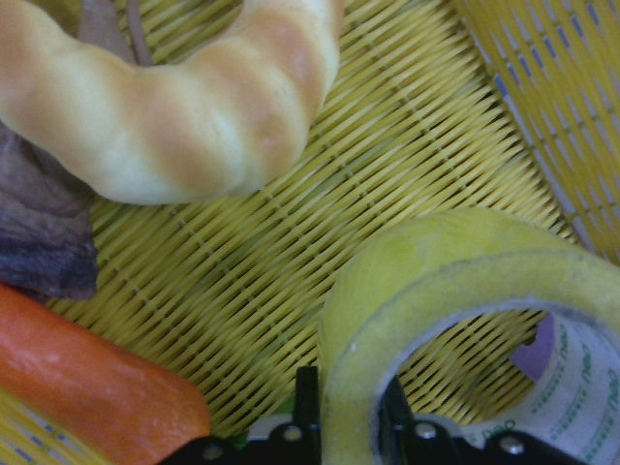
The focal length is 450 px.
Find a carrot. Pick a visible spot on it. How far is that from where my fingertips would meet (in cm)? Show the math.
Where the fingertips would meet: at (345, 394), depth ≈ 16.0 cm
Carrot: at (134, 411), depth ≈ 16.8 cm
Forward = object depth − fingertip depth = 16.8 − 16.0 = 0.8 cm
Right of the fingertips ≈ -7.8 cm
Down from the fingertips ≈ 0.9 cm
Distance = √(forward² + right² + down²) = √(0.8² + (-7.8)² + 0.9²) = 7.9 cm
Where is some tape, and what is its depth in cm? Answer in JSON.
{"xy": [444, 268], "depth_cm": 12.1}
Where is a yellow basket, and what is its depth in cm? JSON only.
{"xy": [466, 102], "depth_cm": 21.1}
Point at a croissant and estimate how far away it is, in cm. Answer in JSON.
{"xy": [203, 128], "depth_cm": 13.6}
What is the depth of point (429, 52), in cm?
20.2
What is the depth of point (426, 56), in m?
0.20
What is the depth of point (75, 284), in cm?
16.4
